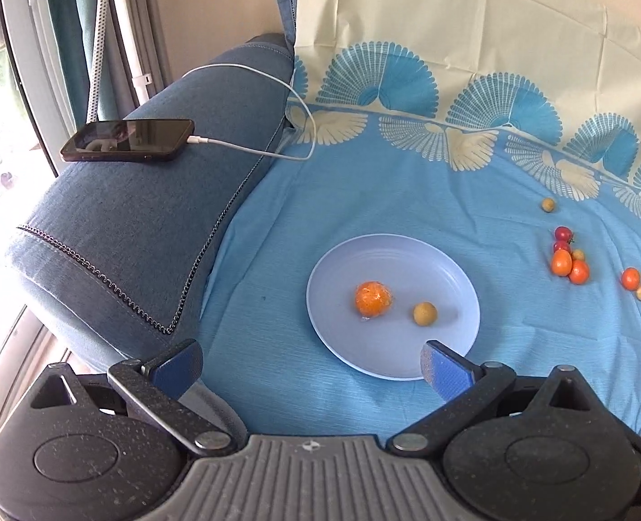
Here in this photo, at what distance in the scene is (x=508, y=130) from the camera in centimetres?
59.3

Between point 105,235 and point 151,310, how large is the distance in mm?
81

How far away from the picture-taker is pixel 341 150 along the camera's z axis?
605 mm

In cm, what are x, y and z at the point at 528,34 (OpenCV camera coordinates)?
(44.8, -48.4, 49.4)

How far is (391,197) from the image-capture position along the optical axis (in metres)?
0.510

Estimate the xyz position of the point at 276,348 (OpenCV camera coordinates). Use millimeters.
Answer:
(-46, 92, 343)

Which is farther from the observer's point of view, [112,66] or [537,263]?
[112,66]

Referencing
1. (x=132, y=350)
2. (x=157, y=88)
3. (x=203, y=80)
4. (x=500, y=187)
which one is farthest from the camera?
(x=157, y=88)

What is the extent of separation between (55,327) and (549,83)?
95.4 centimetres

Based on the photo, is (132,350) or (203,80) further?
(203,80)

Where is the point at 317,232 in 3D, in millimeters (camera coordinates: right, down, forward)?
(-4, -39, 459)

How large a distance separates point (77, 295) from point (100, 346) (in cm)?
6.2

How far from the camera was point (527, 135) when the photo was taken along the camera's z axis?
1.928 feet

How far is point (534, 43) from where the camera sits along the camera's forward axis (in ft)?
1.642

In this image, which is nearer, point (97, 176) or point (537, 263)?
point (97, 176)

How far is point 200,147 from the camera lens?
362 millimetres

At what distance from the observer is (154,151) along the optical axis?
0.304 meters

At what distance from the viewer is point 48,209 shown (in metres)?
0.245

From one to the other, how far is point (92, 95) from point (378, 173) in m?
0.633

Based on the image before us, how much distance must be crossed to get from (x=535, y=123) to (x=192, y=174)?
0.685 metres

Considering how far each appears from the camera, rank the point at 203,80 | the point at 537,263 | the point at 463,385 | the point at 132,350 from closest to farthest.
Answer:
the point at 463,385 < the point at 132,350 < the point at 537,263 < the point at 203,80

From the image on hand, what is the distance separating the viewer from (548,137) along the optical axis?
1.874ft

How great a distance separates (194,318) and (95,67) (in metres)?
0.620
